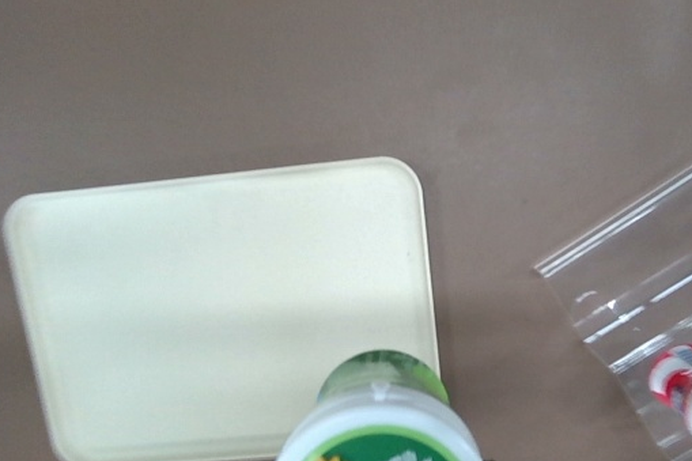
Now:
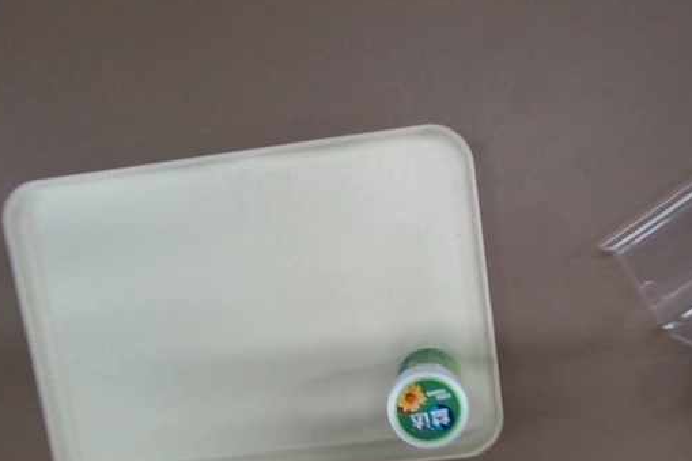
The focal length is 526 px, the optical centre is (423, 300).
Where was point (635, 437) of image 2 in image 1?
[558, 432]
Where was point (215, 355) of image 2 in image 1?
[194, 352]
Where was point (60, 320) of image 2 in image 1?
[56, 317]
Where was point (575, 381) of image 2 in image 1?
[508, 383]
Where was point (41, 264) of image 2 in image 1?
[39, 268]
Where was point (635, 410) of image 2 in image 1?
[559, 409]
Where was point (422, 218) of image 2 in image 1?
[377, 238]
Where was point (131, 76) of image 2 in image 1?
[119, 103]
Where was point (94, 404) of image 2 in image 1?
[87, 391]
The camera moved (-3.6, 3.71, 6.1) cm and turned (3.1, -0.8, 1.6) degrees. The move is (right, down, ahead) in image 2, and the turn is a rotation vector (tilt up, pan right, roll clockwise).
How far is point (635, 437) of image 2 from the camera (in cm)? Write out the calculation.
In image 1: (558, 432)
Lens distortion: small
Corrected for the turn = (558, 432) rotated by (-3.1, 0.8, -1.6) degrees = (572, 459)
Disparity in x = 572 − 635 = -63 px
Pixels from centre = 572 − 423 = 149 px
Depth = (focal length × move right − pixels from centre × move ahead) / disparity = (526 × (-3.6) − 149 × 6.1) / (-63) = (-1893.6 − 908.9) / (-63) = -2802.5 / (-63) = 44.5 cm
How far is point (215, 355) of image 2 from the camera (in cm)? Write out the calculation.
In image 1: (194, 352)
Lens distortion: small
Corrected for the turn = (194, 352) rotated by (-3.1, 0.8, -1.6) degrees = (203, 387)
Disparity in y = 387 − 355 = 32 px
Pixels from centre = 387 − 300 = 87 px
Depth = (focal length × move down − pixels from centre × move ahead) / disparity = (526 × 3.71 − 87 × 6.1) / 32 = (1951.46 − 530.7) / 32 = 1420.76 / 32 = 44.4 cm
